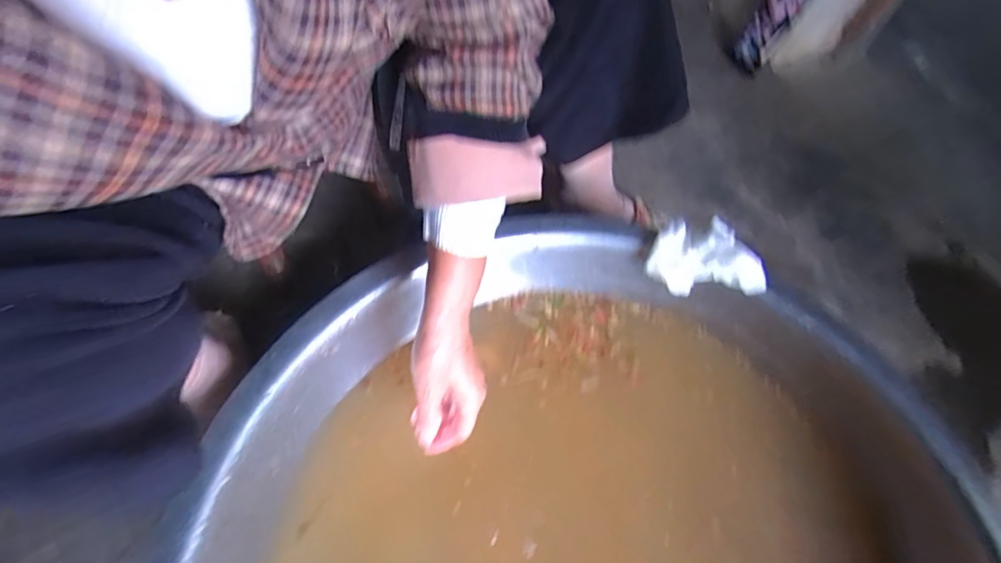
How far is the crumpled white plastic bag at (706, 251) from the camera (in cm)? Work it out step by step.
Edges: (644, 266), (763, 264)
Actual size ≈ 12.5 cm
Size in pixels = √((763 - 644)² + (266 - 264)²) = 119 px
Focal length ≈ 480 px
Distance = focal length · actual size / size in pixels = 480 · 12.5 / 119 = 50.4 cm
